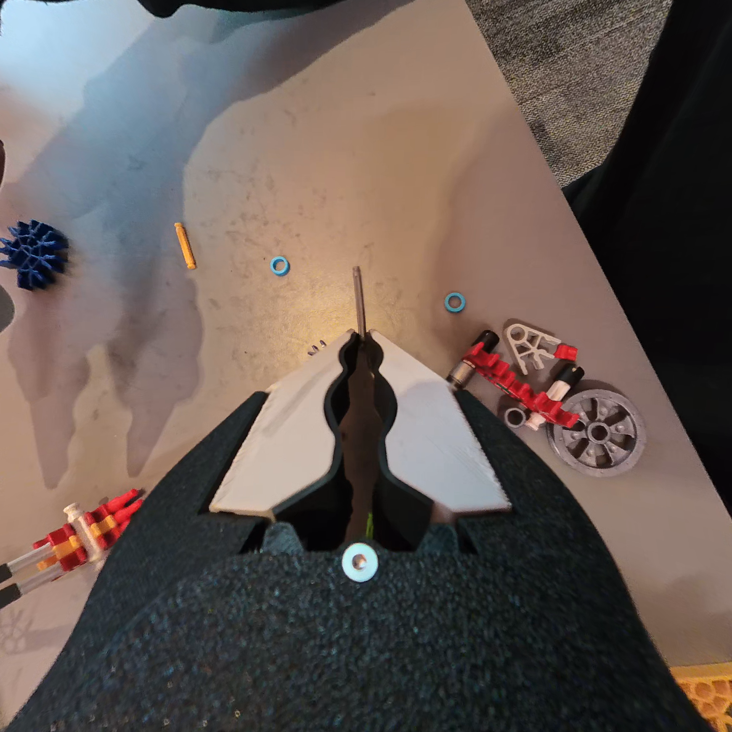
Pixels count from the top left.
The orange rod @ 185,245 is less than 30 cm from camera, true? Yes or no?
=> yes
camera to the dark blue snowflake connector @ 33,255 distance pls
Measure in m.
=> Depth: 0.166 m.
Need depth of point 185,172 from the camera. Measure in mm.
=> Depth: 169 mm.
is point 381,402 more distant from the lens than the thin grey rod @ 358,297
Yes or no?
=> no
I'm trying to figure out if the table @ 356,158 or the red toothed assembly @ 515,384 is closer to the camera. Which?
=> The red toothed assembly.
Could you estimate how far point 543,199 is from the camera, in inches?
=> Somewhere near 5.9 in.
